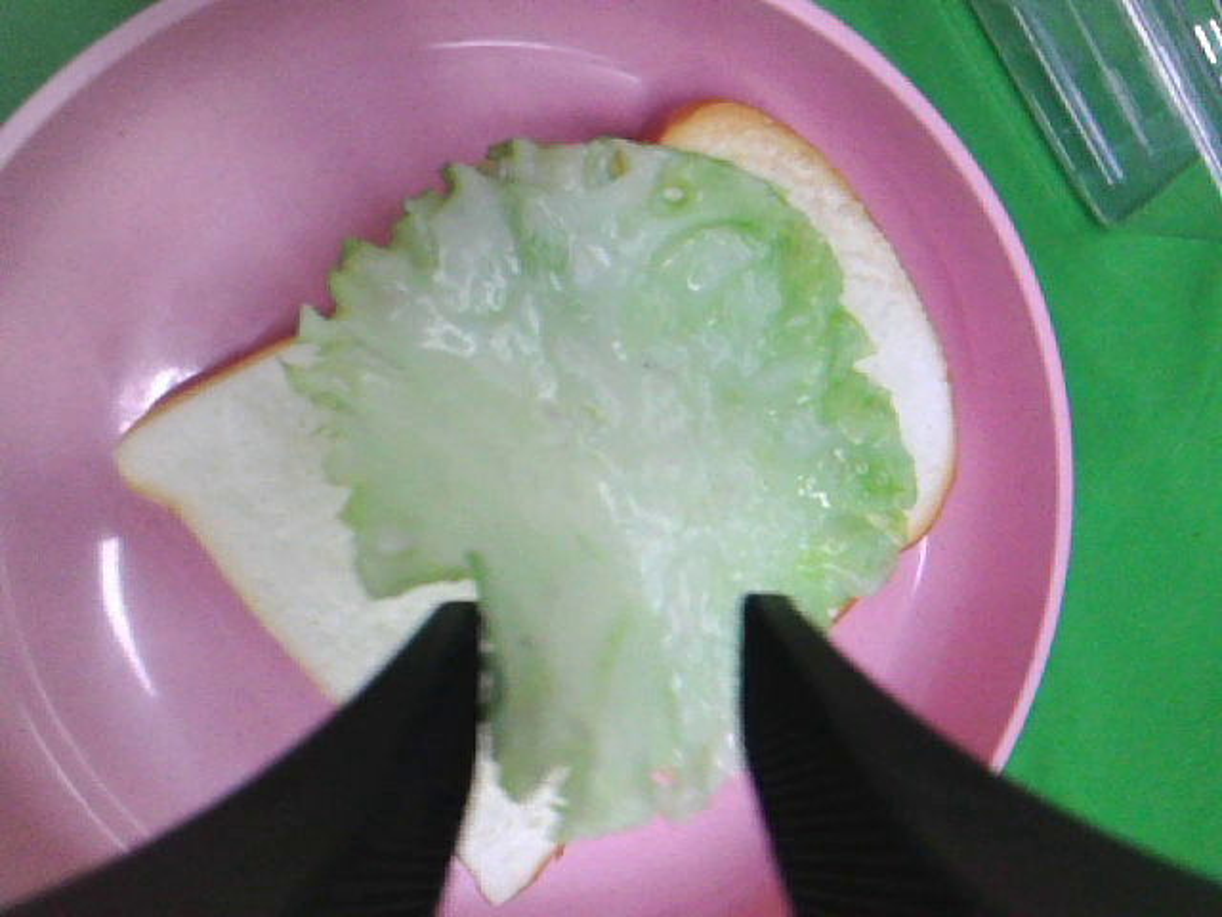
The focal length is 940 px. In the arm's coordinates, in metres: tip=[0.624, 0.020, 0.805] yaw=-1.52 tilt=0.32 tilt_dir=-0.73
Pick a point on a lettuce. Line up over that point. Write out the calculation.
Lettuce: pixel (596, 402)
Where the gripper would land: (570, 606)
Error right in the image ≈ 0.008 m
Error up in the image ≈ 0.029 m
Image right, in the arm's axes = (cos(yaw), sin(yaw)) = (cos(-1.52), sin(-1.52)) = (0.051, -0.999)
Image up, in the arm's axes = (-sin(yaw), cos(yaw)) = (0.999, 0.051)
Move = error right × image right + error up × image up = 0.008 × (0.051, -0.999) + 0.029 × (0.999, 0.051) = (0.029, -0.007) m
Goal = tip + move = (0.624, 0.020) + (0.029, -0.007) = (0.653, 0.013) m
Distance to move = √(0.029² + (-0.007)²) = 0.030 m
Lined up already (within 0.02 m)? 0.030 ≥ 0.02, so no
